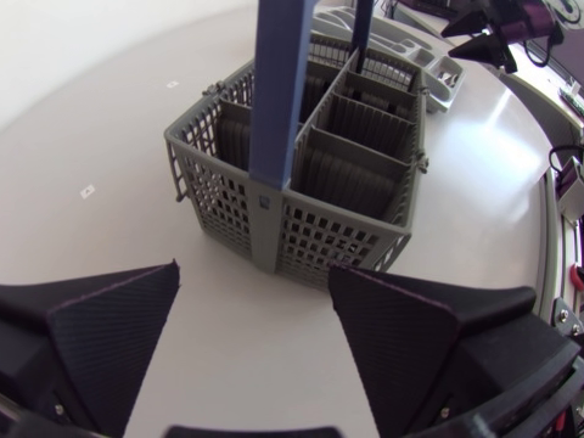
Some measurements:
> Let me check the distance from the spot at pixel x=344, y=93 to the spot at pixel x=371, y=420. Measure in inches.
11.3
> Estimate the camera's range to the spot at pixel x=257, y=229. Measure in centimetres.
17.8
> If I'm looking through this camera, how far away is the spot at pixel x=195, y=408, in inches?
6.5
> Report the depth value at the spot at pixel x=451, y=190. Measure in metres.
0.309
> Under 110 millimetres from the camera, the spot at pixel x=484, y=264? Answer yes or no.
No
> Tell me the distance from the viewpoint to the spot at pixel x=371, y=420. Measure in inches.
6.8
